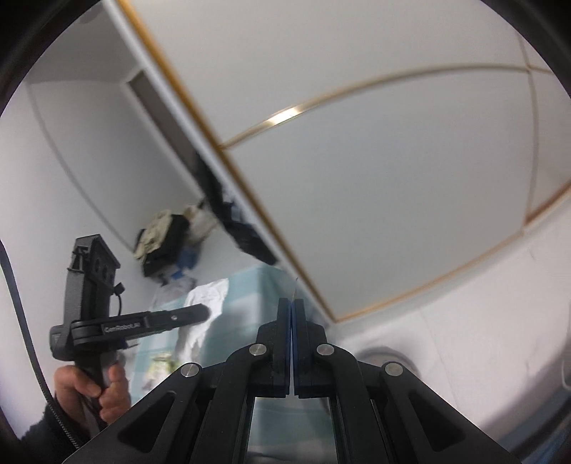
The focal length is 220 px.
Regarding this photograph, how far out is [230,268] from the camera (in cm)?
134.8

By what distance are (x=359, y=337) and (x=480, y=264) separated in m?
0.49

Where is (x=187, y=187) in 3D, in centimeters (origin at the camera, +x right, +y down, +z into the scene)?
(-127.4, -73.1, 241.5)

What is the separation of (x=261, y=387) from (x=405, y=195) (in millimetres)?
407

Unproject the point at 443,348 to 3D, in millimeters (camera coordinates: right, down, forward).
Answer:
(465, 306, 499)

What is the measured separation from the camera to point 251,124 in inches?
11.05

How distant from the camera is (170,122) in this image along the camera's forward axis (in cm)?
198.2

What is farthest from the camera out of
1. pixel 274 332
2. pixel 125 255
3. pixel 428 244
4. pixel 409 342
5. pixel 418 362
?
pixel 125 255

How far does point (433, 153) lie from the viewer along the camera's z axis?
31.2 cm

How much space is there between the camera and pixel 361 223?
1.335 feet

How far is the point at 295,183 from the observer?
0.35 m

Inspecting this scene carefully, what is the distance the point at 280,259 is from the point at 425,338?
20.66 inches

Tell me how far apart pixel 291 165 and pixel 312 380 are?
313mm

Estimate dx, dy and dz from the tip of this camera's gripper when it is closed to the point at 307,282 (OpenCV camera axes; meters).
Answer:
(0.037, 0.046, 0.378)

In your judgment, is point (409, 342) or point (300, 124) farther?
point (409, 342)

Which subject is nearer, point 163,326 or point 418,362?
point 163,326

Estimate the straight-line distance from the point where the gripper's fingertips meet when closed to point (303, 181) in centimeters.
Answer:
26.1

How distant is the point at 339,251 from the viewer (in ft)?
1.47

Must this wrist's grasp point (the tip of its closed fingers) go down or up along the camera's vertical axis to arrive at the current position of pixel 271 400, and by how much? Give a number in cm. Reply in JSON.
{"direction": "down", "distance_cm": 22.4}

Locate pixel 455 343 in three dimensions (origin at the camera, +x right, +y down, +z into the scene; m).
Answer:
(0.501, 0.293, 0.485)

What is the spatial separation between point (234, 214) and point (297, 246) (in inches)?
6.94

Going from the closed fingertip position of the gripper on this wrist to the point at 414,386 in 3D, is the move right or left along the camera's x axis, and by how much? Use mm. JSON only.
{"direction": "right", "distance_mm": 39}

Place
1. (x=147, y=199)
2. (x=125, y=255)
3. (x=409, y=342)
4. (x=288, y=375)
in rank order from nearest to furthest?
(x=288, y=375) → (x=409, y=342) → (x=125, y=255) → (x=147, y=199)

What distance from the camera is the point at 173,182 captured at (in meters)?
2.18

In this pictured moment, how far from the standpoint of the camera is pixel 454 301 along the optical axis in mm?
573

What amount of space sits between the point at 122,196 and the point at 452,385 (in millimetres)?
2253

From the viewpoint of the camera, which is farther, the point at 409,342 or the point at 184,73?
the point at 409,342
